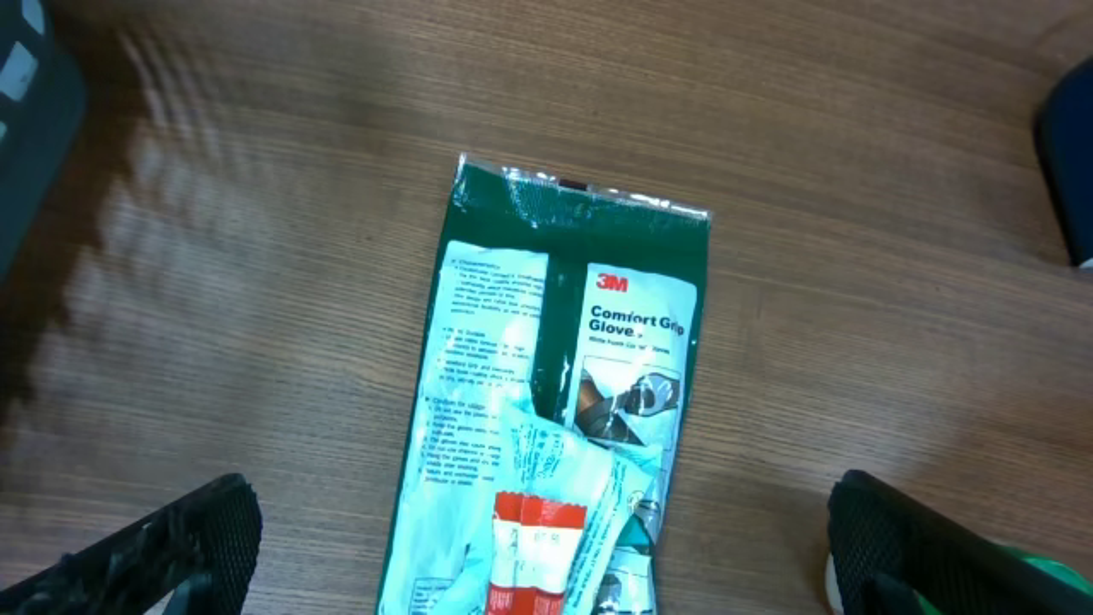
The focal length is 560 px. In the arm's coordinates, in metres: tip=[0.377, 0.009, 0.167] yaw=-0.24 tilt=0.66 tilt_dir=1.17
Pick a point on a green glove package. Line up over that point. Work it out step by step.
Green glove package: at (564, 322)
Going straight down, the gripper lands at: (504, 453)
Gap right in the picture ≈ 0.028 m
Gap up in the picture ≈ 0.060 m
Picture right, in the arm's axes = (cos(yaw), sin(yaw)) = (cos(-0.24), sin(-0.24)) = (0.971, -0.238)
Picture up, in the arm's axes = (-sin(yaw), cos(yaw)) = (0.238, 0.971)
Move = gap right × picture right + gap up × picture up = 0.028 × (0.971, -0.238) + 0.060 × (0.238, 0.971) = (0.041, 0.052) m
Target = tip + move = (0.377, 0.009) + (0.041, 0.052) = (0.418, 0.061) m
Length of the move = √(0.041² + 0.052²) = 0.066 m
Lined up already (within 0.02 m)? 0.066 ≥ 0.02, so no
